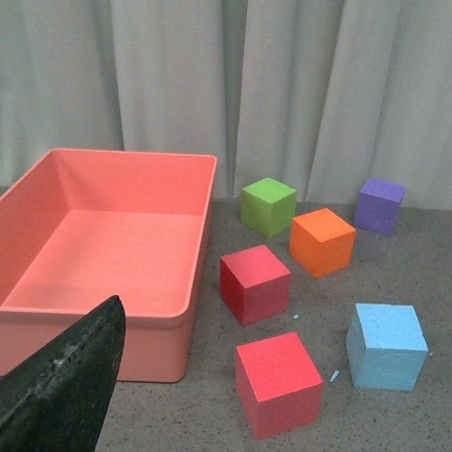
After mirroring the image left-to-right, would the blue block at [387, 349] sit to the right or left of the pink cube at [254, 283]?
Left
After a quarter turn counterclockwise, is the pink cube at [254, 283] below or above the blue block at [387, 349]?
Below
